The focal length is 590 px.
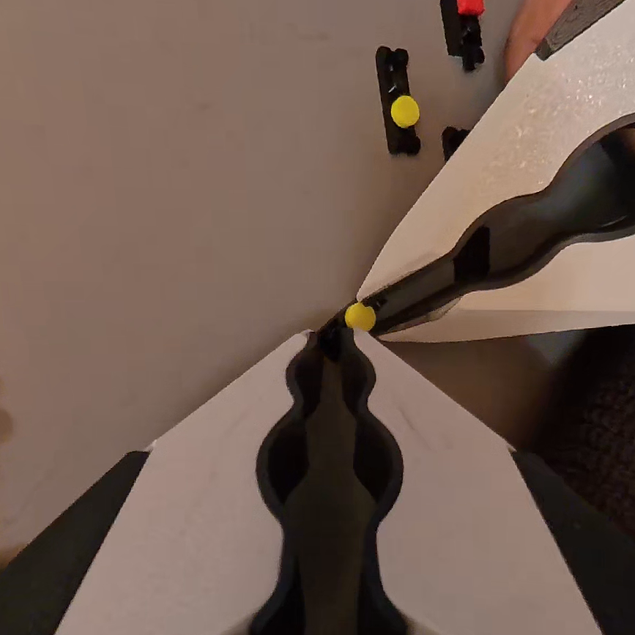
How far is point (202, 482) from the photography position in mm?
88

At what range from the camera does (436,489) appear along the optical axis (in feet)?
0.280

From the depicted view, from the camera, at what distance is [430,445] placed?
95 mm

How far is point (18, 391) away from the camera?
0.124 meters

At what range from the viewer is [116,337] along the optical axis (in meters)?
0.134

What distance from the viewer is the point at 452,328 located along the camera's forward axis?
0.142 metres

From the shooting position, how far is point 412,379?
11.3 cm
